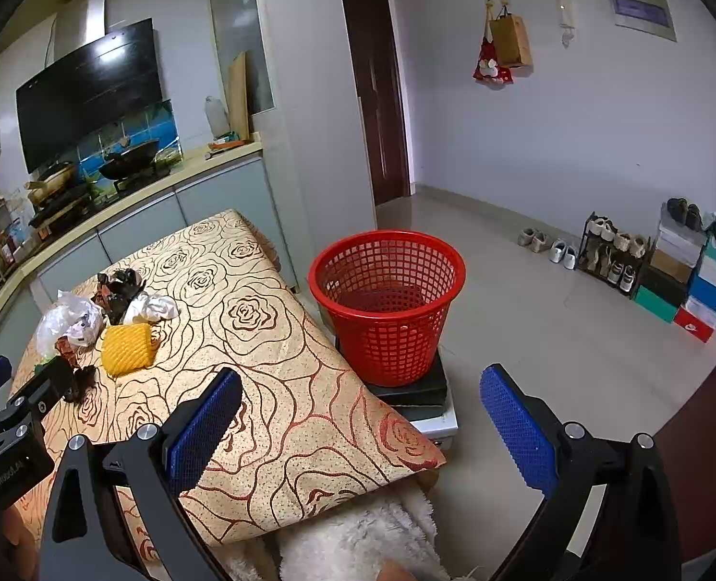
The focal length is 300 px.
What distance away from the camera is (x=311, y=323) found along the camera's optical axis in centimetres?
30.9

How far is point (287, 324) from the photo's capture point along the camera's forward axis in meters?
0.312

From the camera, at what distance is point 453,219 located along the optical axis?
1.942m

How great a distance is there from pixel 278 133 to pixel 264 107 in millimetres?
148

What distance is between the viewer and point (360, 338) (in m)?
0.359

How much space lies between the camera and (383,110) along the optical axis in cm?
192.2

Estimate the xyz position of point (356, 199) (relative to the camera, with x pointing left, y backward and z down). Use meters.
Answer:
(0.008, -1.115, -0.355)

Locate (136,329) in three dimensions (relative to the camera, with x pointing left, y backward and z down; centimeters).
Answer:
(27.0, -28.4, 4.8)

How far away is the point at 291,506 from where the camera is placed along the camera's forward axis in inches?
7.05

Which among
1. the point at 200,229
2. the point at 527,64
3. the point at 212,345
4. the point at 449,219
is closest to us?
the point at 212,345

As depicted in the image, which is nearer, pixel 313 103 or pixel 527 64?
pixel 313 103

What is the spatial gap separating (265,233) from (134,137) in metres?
0.961

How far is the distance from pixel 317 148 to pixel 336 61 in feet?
1.102

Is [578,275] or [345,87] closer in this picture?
[345,87]

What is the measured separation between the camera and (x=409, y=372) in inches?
16.34

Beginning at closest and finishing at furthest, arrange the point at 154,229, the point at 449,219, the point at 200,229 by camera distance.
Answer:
the point at 200,229
the point at 154,229
the point at 449,219

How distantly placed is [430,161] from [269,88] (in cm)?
166.4

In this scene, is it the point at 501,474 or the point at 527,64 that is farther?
the point at 527,64

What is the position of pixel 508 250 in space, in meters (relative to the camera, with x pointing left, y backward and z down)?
(-0.876, -1.552, -0.234)

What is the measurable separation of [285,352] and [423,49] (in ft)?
7.417

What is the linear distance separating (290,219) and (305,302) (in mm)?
441

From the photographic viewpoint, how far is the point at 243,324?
0.320 meters

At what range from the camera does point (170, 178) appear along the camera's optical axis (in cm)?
88.6
